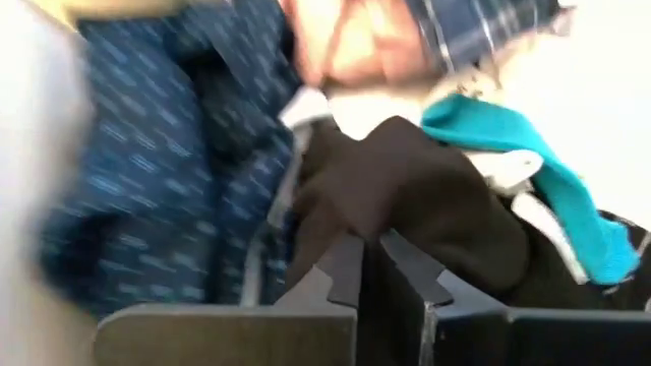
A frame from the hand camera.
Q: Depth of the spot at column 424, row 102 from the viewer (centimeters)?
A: 27.3
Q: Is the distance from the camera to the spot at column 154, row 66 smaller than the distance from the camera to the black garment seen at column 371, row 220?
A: no
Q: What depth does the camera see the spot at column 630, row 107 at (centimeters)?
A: 25.0
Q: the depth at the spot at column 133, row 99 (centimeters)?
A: 14.9
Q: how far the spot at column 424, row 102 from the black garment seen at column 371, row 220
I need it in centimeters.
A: 20.3
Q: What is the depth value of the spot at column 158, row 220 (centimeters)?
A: 13.7
